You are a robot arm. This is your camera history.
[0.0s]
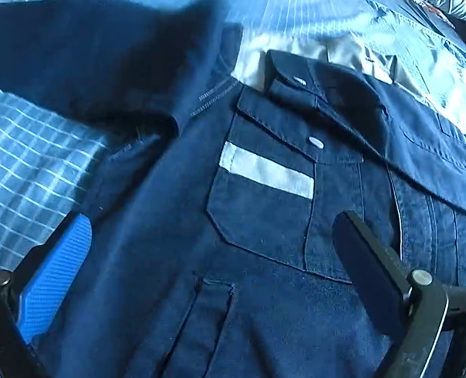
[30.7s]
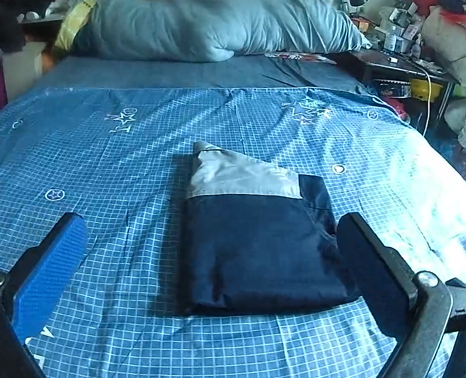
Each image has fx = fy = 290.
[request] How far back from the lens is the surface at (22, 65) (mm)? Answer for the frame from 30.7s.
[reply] 884 millimeters
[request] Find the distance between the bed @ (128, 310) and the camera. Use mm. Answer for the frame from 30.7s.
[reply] 339 millimeters
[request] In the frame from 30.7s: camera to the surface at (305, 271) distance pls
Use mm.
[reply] 381 millimeters
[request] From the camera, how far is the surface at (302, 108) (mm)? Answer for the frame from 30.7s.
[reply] 820 millimeters
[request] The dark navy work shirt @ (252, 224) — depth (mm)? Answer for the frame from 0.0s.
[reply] 191 millimeters
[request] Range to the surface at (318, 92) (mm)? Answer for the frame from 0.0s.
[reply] 270 millimeters
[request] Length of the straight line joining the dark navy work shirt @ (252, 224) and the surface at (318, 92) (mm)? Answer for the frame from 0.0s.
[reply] 158 millimeters
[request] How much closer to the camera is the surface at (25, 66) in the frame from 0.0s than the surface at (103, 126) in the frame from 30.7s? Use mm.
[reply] 451 millimeters
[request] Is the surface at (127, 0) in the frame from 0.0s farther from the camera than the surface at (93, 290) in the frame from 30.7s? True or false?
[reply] false
